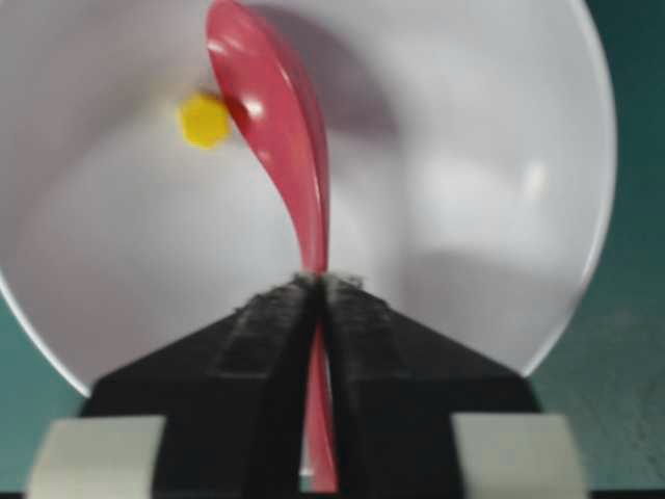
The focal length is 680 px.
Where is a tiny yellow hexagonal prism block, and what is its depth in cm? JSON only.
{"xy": [204, 113], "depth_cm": 19.2}
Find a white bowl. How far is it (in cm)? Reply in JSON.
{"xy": [470, 111], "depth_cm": 18.4}
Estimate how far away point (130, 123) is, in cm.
19.0
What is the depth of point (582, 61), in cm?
14.5
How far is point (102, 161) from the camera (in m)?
0.187
